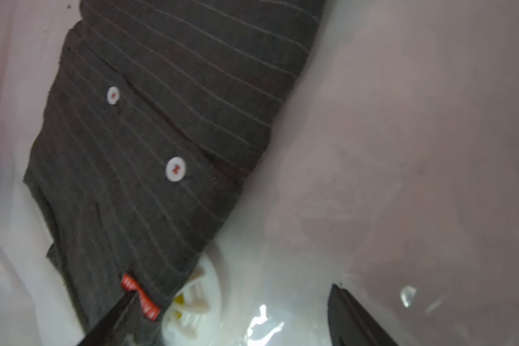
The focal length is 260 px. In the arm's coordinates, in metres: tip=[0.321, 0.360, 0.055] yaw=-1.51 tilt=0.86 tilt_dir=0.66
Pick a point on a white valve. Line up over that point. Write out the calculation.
White valve: at (190, 310)
Spot straight below the gripper: (281, 285)
Error right in the picture ≈ -0.051 m
Error up in the picture ≈ -0.017 m
Picture right, in the arm's axes = (cos(yaw), sin(yaw)) = (cos(-1.51), sin(-1.51)) = (0.061, -0.998)
Picture up, in the arm's axes = (-sin(yaw), cos(yaw)) = (0.998, 0.061)
Move = error right × picture right + error up × picture up = -0.051 × (0.061, -0.998) + (-0.017) × (0.998, 0.061) = (-0.020, 0.050) m
New position = tip + move = (0.321, 0.360) + (-0.020, 0.050) = (0.301, 0.410) m
Length of the move = √((-0.020)² + 0.050²) = 0.054 m
Lined up before the move (within 0.02 m)? 0.054 ≥ 0.02, so no
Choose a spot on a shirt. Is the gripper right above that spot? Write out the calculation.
Shirt: at (185, 80)
Spot straight below the gripper: (281, 285)
Error right in the picture ≈ -0.045 m
Error up in the picture ≈ 0.099 m
Picture right, in the arm's axes = (cos(yaw), sin(yaw)) = (cos(-1.51), sin(-1.51)) = (0.061, -0.998)
Picture up, in the arm's axes = (-sin(yaw), cos(yaw)) = (0.998, 0.061)
Move = error right × picture right + error up × picture up = -0.045 × (0.061, -0.998) + 0.099 × (0.998, 0.061) = (0.096, 0.051) m
New position = tip + move = (0.321, 0.360) + (0.096, 0.051) = (0.417, 0.411) m
Length of the move = √(0.096² + 0.051²) = 0.109 m
Lined up (within 0.02 m)? 0.109 ≥ 0.02, so no
